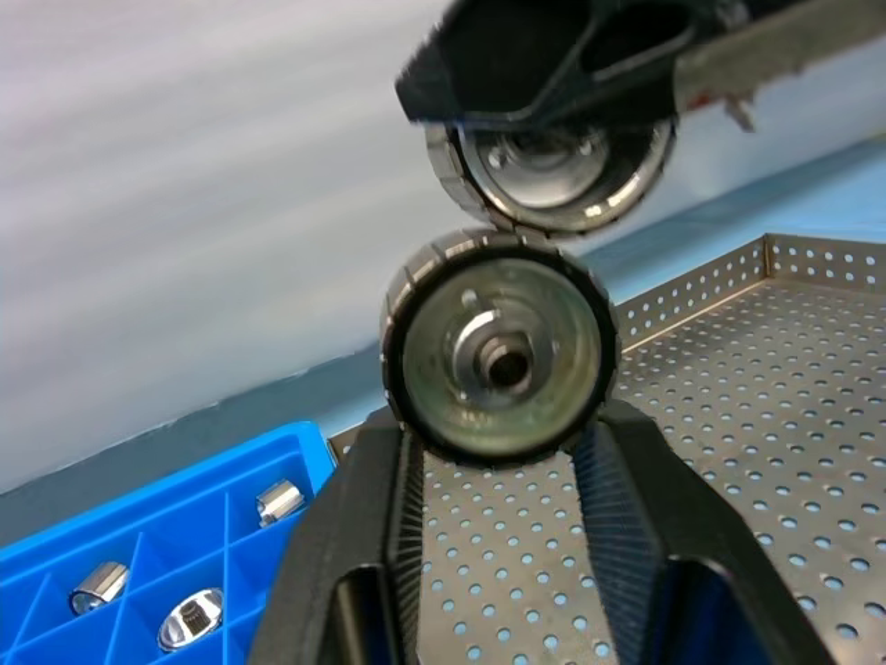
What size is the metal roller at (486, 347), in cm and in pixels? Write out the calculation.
Actual size: about 3.7 cm
Edge pixels: (382, 347), (616, 347)
Apparent size = 616 - 382 = 234 px
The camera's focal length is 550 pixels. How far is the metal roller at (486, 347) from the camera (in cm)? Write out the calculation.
Distance from the camera = focal length * actual size / apparent size = 550 * 3.7 / 234 = 8.7 cm
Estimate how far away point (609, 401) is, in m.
0.09
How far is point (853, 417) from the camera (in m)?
0.29
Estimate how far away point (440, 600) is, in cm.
25.8
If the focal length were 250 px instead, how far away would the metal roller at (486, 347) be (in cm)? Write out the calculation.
Distance from the camera = focal length * actual size / apparent size = 250 * 3.7 / 234 = 4.0 cm
